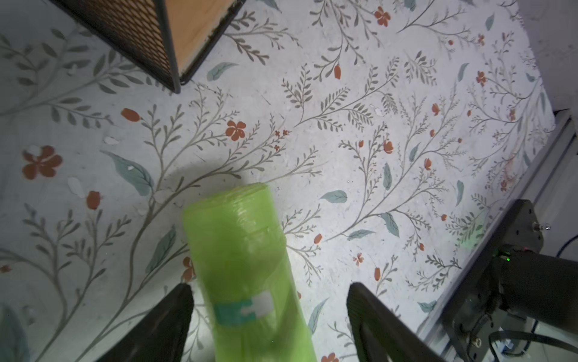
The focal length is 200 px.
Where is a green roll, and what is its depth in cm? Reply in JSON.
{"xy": [238, 250], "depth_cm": 9.3}
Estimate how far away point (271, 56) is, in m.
0.152
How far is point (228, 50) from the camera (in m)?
0.141
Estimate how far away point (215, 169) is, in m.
0.135
